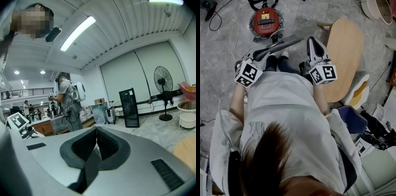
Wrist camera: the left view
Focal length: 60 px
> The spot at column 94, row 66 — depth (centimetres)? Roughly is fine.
278 cm.
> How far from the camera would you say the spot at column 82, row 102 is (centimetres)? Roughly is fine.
357 cm.
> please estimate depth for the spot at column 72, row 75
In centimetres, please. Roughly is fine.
389 cm.
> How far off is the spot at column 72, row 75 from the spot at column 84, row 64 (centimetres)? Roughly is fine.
163 cm.
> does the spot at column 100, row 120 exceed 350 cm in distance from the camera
No.
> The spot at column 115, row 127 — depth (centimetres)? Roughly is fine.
167 cm.
